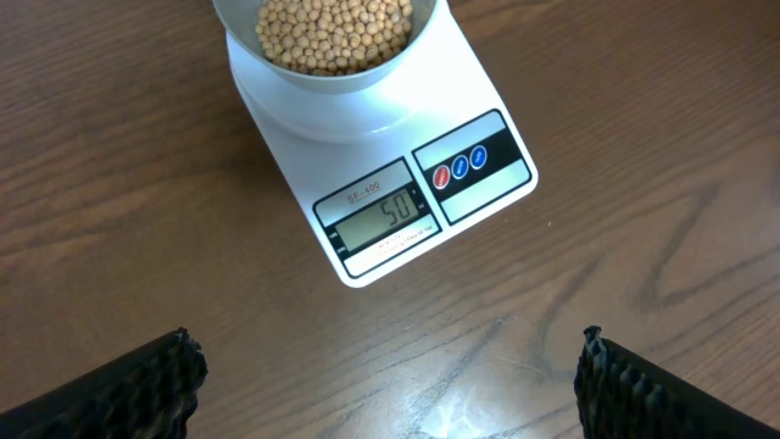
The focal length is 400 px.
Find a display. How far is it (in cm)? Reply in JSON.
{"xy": [394, 211], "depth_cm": 25.7}
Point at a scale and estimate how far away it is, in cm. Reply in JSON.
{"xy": [399, 150], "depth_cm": 25.8}
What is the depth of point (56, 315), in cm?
24.9
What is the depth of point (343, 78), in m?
0.203
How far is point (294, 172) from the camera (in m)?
0.249
